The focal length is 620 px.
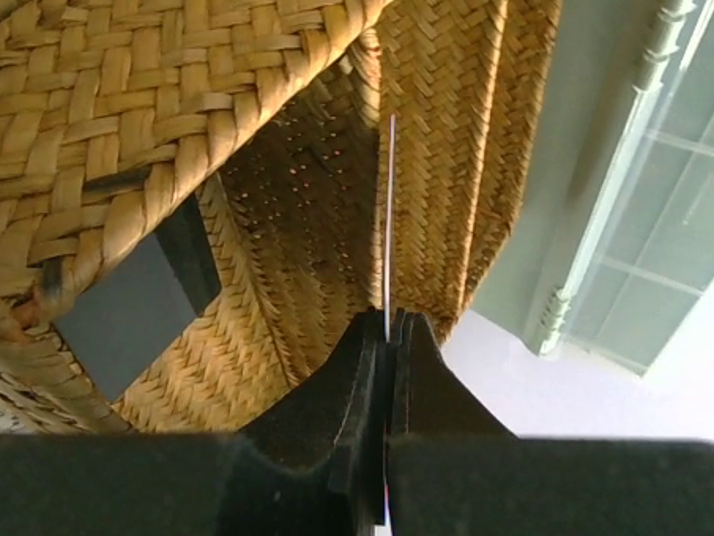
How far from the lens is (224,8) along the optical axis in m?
0.118

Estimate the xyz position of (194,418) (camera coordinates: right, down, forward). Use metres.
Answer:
(-0.065, 0.061, 0.262)

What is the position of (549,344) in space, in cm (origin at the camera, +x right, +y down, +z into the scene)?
(15.1, 6.0, 47.4)

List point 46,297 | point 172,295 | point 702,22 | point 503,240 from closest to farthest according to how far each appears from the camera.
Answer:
1. point 46,297
2. point 172,295
3. point 702,22
4. point 503,240

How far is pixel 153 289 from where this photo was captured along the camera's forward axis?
19.8 cm

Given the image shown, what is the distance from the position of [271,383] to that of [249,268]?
92mm

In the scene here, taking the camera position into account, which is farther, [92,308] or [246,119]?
[92,308]

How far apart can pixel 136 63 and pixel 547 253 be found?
13.18 inches

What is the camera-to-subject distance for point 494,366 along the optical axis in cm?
68.4

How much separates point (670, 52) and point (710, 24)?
0.019 m

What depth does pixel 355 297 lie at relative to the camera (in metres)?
0.211

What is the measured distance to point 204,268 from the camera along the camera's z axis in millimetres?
216

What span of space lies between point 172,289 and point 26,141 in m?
0.109

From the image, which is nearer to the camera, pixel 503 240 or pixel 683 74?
pixel 683 74

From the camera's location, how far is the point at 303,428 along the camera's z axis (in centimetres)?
7.9

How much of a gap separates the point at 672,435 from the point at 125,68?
65.9 cm

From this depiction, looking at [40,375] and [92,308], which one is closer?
[40,375]

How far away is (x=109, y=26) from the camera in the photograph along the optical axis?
117 millimetres

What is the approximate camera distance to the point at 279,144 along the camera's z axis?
16.9 centimetres

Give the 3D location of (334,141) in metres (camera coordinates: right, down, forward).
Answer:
(-0.005, -0.032, 0.155)

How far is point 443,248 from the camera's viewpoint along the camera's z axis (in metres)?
0.314

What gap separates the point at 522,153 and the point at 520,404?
40.1 cm

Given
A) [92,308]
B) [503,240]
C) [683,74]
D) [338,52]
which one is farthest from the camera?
[503,240]
